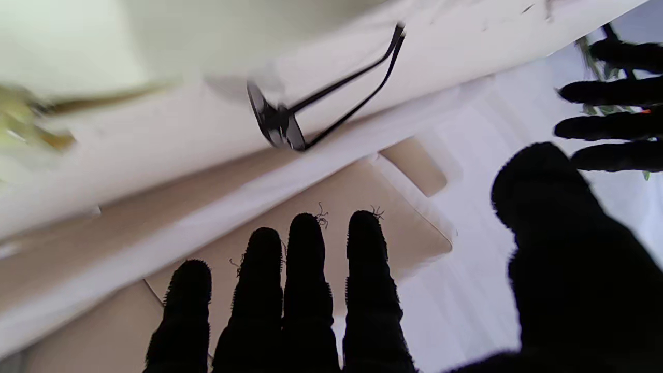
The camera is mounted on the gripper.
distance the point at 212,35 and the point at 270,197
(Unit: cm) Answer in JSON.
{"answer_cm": 30.3}
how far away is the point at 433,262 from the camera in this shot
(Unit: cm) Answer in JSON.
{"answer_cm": 48.9}
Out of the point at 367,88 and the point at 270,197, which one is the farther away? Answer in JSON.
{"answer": "point at 270,197"}
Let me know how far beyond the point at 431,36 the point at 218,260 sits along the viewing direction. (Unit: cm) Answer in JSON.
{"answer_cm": 11.2}
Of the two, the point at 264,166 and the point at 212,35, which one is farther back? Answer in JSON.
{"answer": "point at 264,166"}
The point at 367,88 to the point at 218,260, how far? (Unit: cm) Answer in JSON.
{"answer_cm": 31.3}
